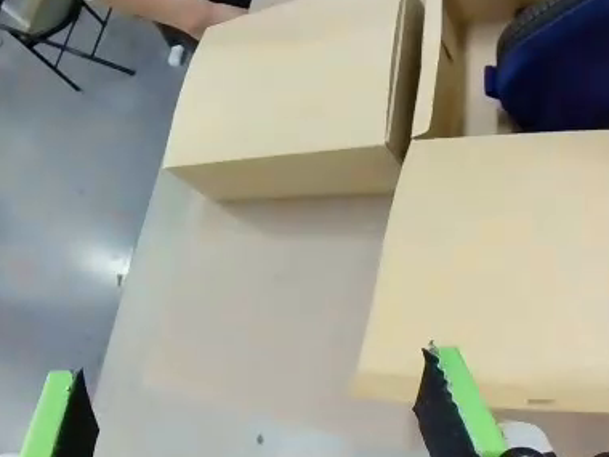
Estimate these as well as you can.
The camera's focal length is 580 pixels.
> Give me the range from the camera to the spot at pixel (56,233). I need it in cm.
The camera is 217.3 centimetres from the spot at pixel (56,233).
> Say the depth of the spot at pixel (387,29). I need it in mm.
Roughly 475 millimetres.
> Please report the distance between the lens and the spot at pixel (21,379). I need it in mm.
The camera is 1946 millimetres from the spot at pixel (21,379).
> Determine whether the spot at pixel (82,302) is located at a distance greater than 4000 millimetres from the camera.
no
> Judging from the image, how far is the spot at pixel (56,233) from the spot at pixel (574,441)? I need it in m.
I'd say 2.157 metres.
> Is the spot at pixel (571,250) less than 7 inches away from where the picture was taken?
no
